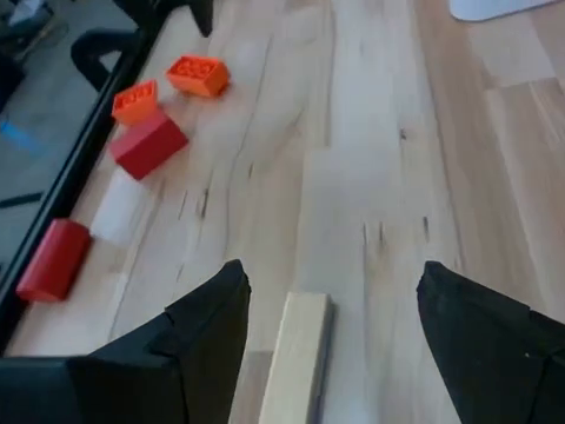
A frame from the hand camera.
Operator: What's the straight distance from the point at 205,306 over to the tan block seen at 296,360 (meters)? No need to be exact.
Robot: 0.13 metres
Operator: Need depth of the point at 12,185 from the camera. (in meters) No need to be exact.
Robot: 2.20 metres
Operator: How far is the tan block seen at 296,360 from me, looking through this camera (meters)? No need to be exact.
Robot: 0.19 metres
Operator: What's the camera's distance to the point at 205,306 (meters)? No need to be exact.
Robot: 0.08 metres
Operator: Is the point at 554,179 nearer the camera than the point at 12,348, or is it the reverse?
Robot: the point at 554,179
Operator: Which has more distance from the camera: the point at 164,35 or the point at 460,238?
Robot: the point at 164,35
